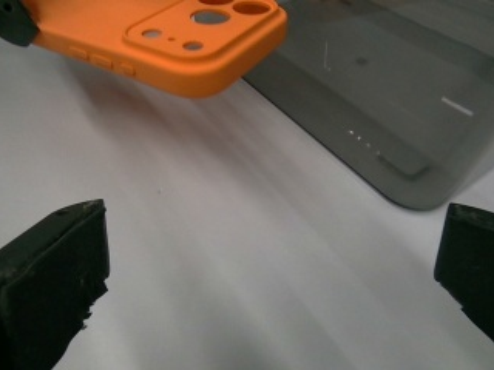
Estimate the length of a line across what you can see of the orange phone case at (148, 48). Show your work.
True span ≈ 9.9 cm
Endpoints: (47, 48), (274, 48)
Span in pixels = 274 − 47 = 227 px
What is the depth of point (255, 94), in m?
0.229
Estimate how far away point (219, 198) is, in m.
0.177
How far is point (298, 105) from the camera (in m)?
0.218
